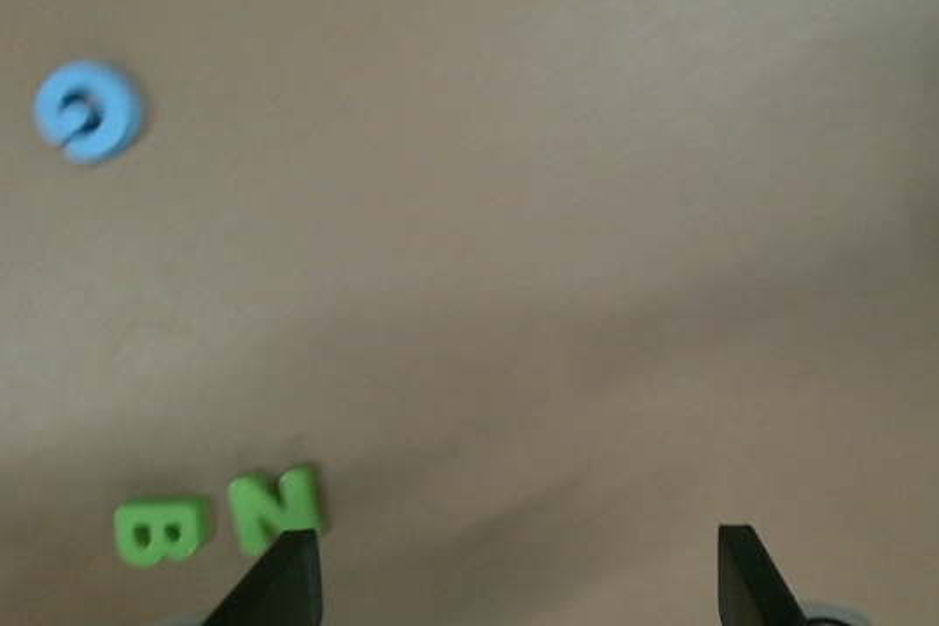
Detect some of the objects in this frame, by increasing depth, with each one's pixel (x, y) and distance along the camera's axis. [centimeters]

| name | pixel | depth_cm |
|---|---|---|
| blue round object | [91, 111] | 24.1 |
| green letter N | [263, 509] | 26.1 |
| green letter N | [149, 532] | 26.8 |

